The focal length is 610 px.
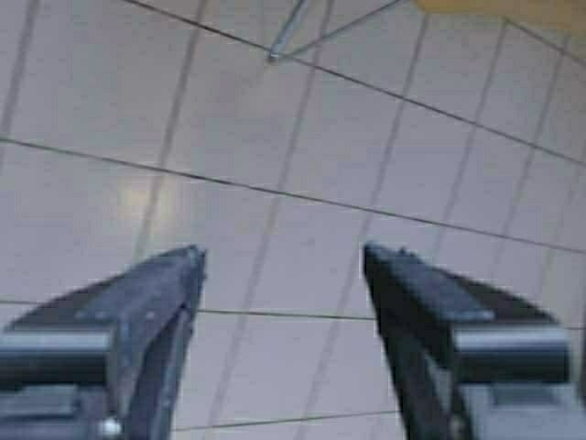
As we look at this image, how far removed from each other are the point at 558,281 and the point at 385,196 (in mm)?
933

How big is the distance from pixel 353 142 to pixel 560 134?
0.825 m

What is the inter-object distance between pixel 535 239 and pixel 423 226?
0.532 m

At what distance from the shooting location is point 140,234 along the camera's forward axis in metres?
1.242

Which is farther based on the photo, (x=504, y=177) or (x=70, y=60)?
(x=504, y=177)

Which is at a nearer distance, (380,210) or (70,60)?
(70,60)

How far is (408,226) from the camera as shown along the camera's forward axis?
1.653 meters

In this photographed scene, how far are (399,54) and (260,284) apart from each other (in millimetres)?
654

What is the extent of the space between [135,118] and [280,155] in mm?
346

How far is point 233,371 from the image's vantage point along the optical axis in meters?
1.460

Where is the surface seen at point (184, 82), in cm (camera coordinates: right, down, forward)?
(-22.2, -31.1, 121.6)

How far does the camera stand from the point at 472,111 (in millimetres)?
1666

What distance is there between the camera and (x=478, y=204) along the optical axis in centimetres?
178.7

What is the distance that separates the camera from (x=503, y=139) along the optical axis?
1.770 meters

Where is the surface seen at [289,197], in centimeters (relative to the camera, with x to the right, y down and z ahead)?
(-1.4, -9.3, 142.0)

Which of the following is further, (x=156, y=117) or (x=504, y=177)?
(x=504, y=177)

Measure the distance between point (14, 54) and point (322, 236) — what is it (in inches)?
30.87

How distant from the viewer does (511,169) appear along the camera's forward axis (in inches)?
71.93

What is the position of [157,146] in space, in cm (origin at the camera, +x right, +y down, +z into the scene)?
(-27.7, -18.3, 121.4)

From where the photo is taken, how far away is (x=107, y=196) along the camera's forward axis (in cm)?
118.3

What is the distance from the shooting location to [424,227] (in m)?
1.687
